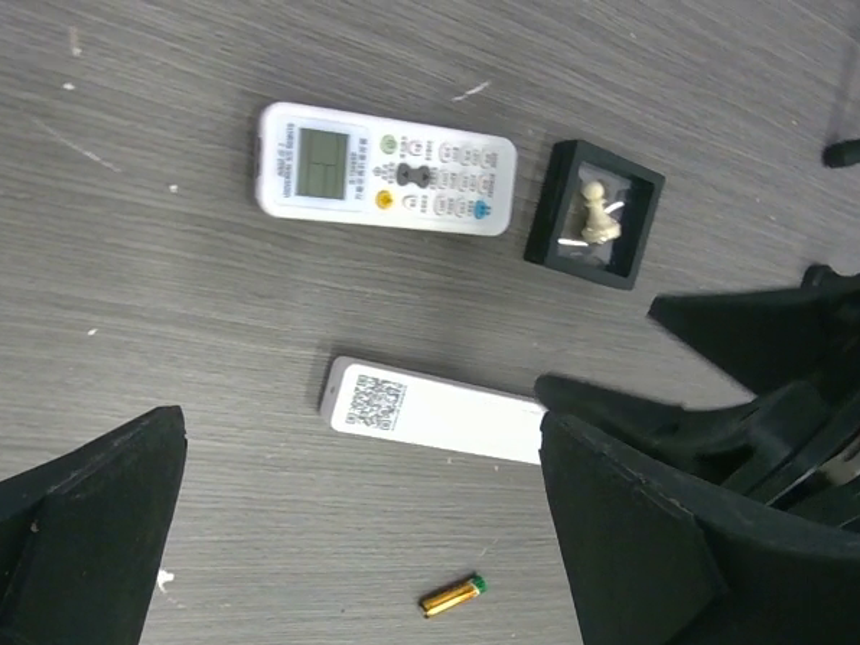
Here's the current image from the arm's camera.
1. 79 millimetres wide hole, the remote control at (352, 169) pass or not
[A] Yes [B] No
[A]
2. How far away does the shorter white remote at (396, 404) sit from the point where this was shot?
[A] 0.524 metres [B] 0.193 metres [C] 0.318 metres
[C]
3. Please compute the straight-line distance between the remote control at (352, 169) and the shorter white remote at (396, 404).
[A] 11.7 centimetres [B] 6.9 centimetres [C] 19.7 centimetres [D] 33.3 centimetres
[A]
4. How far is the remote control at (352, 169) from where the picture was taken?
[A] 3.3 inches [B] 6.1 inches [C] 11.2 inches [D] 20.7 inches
[C]
